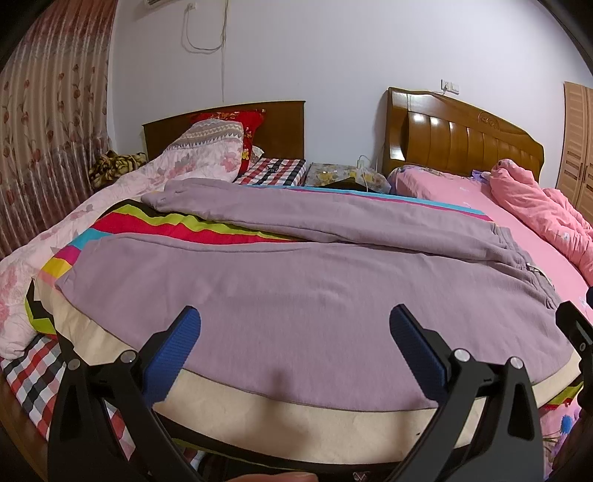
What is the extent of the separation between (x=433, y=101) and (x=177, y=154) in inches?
72.90

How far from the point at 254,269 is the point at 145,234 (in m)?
0.25

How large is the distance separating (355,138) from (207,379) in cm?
174.5

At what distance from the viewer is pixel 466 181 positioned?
48.35 inches

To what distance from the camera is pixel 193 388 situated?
168mm

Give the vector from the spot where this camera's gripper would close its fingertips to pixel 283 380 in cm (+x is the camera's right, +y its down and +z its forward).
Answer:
(-1.1, 8.6, 4.8)

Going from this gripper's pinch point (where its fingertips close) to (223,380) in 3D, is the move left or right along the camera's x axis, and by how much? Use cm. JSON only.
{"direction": "left", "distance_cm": 6.6}

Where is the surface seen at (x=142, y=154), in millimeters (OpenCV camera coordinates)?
(-1458, -854, 1717)

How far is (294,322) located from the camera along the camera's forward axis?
0.773ft

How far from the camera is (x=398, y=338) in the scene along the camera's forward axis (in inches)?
3.66

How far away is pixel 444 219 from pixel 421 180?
31.43 inches

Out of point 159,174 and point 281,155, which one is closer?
point 159,174

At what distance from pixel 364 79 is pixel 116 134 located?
240.5 cm

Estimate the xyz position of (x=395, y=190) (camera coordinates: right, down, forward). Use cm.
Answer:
(60.3, -32.6, 127.4)

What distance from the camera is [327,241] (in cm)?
36.7

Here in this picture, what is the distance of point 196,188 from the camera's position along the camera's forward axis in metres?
0.56

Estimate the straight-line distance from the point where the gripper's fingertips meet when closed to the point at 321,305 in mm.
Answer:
134

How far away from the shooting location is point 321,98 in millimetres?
1428

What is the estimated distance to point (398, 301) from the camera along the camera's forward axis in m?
0.26

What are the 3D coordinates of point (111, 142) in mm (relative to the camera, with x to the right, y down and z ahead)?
(-1900, -1045, 1620)

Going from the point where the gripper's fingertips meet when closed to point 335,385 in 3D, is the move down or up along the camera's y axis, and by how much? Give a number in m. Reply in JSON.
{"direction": "down", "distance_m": 0.090}

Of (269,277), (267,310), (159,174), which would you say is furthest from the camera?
(159,174)

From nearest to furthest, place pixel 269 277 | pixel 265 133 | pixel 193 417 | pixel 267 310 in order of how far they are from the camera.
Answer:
pixel 193 417, pixel 267 310, pixel 269 277, pixel 265 133

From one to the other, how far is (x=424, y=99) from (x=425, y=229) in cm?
152.6

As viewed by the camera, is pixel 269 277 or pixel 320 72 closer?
pixel 269 277

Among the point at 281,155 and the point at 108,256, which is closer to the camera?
the point at 108,256

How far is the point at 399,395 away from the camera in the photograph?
157 mm
